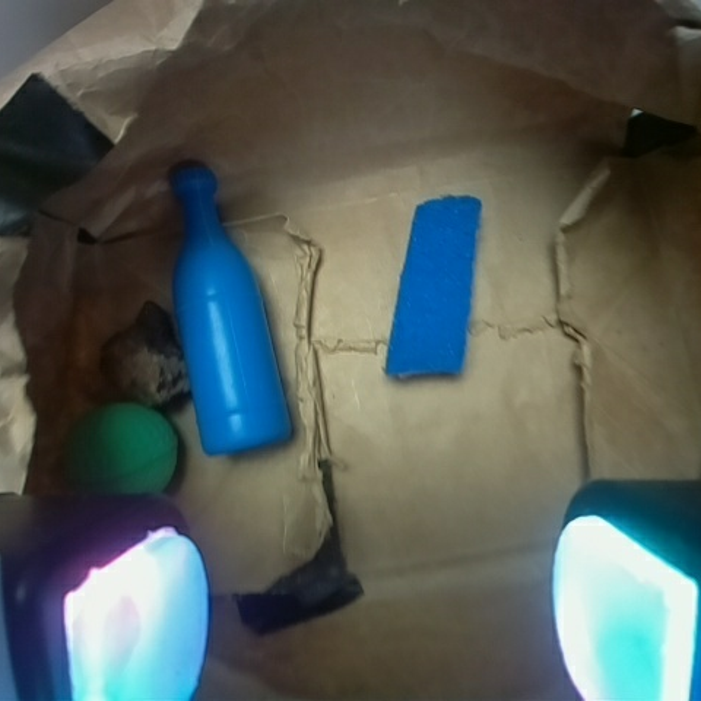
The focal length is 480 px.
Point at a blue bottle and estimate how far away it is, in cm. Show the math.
Location: (224, 338)
Edge pixels: (174, 318), (262, 298)
Span in pixels = sqrt((262 - 174)^2 + (318 - 298)^2) = 90 px
Physical span ≈ 3.2 cm
Depth = focal length * physical span / span in pixels = 480 * 3.2 / 90 = 17.1 cm
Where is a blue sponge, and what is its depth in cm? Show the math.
Location: (435, 285)
Edge pixels: (423, 375), (450, 196)
Span in pixels = sqrt((450 - 423)^2 + (375 - 196)^2) = 181 px
Physical span ≈ 6.9 cm
Depth = focal length * physical span / span in pixels = 480 * 6.9 / 181 = 18.3 cm
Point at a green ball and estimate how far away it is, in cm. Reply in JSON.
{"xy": [124, 450], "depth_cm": 16.6}
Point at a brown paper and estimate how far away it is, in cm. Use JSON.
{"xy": [476, 453], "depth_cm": 18.9}
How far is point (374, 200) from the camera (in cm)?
19.9
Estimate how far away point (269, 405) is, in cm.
16.9
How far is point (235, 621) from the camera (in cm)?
18.6
